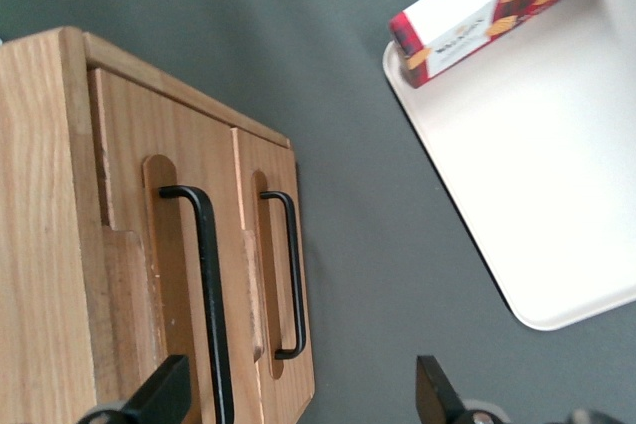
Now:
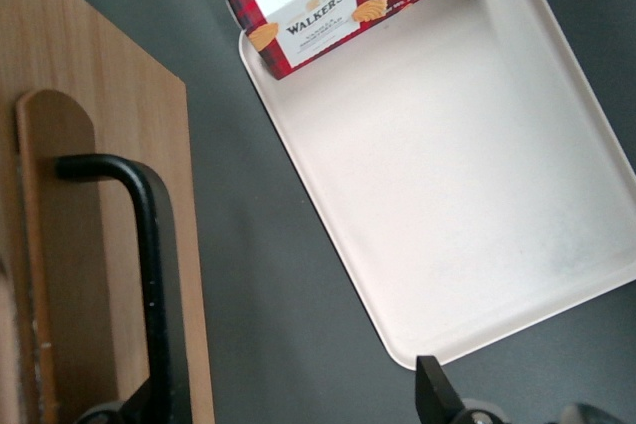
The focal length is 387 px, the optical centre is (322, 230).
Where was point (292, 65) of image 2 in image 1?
[430, 76]
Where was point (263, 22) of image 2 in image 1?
[421, 48]
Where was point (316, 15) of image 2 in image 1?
[460, 37]
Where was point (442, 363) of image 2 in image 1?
[563, 324]
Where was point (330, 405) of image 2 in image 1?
[460, 357]
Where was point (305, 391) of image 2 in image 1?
[439, 345]
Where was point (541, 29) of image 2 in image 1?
out of view
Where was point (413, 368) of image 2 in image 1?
[536, 328]
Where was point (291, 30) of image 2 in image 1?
[438, 51]
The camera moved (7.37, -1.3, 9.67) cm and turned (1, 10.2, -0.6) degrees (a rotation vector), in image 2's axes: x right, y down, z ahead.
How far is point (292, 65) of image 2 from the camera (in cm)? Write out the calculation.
In image 1: (430, 76)
Lens distortion: small
With the camera's turn undone = (430, 76) rotated by (-1, -10.2, 0.6) degrees = (360, 89)
Shift in x = 360 - 292 = 68 px
Pixels from centre = 360 - 322 = 38 px
Depth = (focal length × move right - pixels from centre × move ahead) / shift = (387 × 7.37 - 38 × 9.67) / 68 = (2852.19 - 367.46) / 68 = 2484.73 / 68 = 36.5 cm
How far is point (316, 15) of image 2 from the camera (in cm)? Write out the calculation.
In image 1: (460, 37)
Lens distortion: small
With the camera's turn undone = (460, 37) rotated by (-1, -10.2, 0.6) degrees = (387, 55)
Shift in x = 387 - 316 = 71 px
Pixels from centre = 387 - 322 = 65 px
Depth = (focal length × move right - pixels from centre × move ahead) / shift = (387 × 7.37 - 65 × 9.67) / 71 = (2852.19 - 628.55) / 71 = 2223.64 / 71 = 31.3 cm
